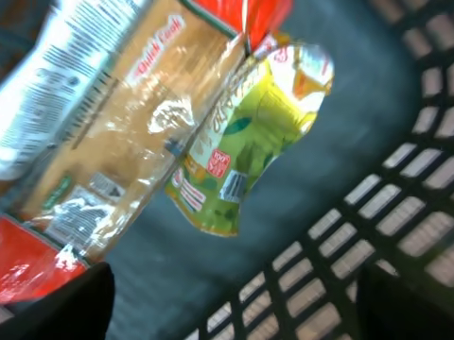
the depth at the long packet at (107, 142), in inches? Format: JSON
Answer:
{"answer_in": 7.7}
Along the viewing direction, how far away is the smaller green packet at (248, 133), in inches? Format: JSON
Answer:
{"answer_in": 7.1}
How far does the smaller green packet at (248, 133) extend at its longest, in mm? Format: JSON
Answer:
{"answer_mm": 132}
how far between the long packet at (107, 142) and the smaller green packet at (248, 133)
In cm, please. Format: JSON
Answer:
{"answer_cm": 9.1}
